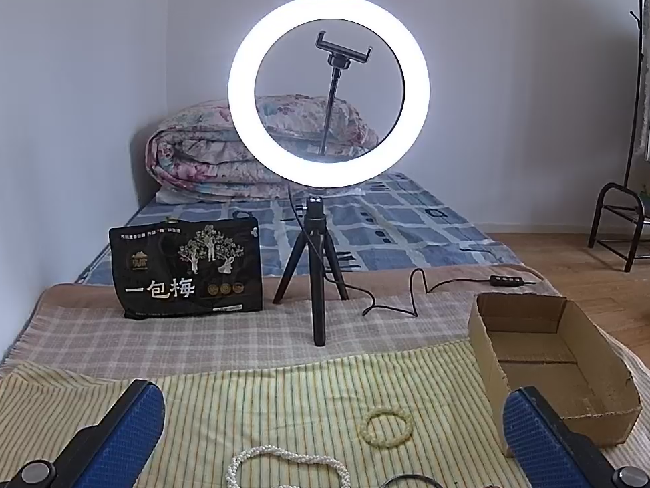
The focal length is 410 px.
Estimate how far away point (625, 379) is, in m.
0.391
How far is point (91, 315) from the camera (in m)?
0.593
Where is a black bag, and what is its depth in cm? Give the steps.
Pixel: (170, 268)
Edge pixels: (183, 222), (189, 315)
Size in pixels = √((189 − 183)² + (315 − 222)²) = 93 px
Actual size ≈ 14.3 cm
Depth = focal length × actual size / size in pixels = 410 × 14.3 / 93 = 63.0 cm
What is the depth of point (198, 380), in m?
0.478
